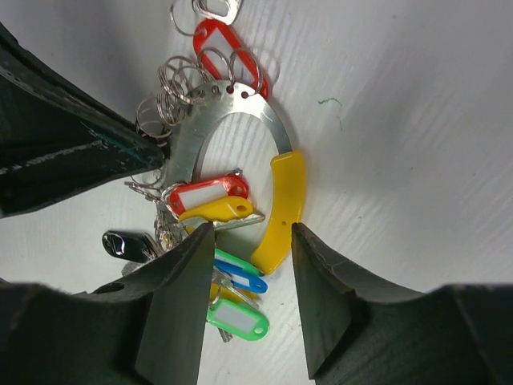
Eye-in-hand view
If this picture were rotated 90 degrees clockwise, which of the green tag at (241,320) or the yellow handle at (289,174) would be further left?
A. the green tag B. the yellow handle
A.
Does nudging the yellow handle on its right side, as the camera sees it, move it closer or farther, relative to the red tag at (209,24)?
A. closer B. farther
A.
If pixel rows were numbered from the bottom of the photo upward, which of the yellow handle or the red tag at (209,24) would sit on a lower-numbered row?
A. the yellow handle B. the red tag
A.
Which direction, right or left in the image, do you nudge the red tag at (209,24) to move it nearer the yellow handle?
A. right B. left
A.
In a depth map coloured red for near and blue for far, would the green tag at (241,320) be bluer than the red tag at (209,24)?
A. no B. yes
B.
